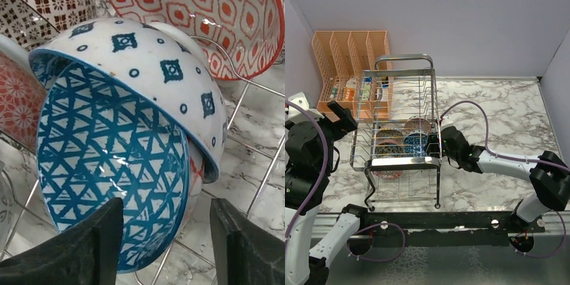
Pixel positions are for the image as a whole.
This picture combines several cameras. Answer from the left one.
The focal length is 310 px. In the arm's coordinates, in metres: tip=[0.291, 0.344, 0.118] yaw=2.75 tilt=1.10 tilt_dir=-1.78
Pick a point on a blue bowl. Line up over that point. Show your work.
Blue bowl: at (110, 156)
Going straight down, the gripper lands at: (212, 211)
Gap right in the image ≈ -0.056 m
Gap up in the image ≈ 0.035 m
Image right, in the arm's axes = (cos(yaw), sin(yaw)) = (cos(2.75), sin(2.75)) = (-0.924, 0.382)
Image up, in the arm's axes = (-sin(yaw), cos(yaw)) = (-0.382, -0.924)
Move = gap right × image right + gap up × image up = -0.056 × (-0.924, 0.382) + 0.035 × (-0.382, -0.924) = (0.038, -0.054) m
Goal = tip + move = (0.291, 0.344) + (0.038, -0.054) = (0.329, 0.290) m
Distance to move = √(0.038² + (-0.054)²) = 0.066 m
Lined up before moving (within 0.02 m)? 0.066 ≥ 0.02, so no
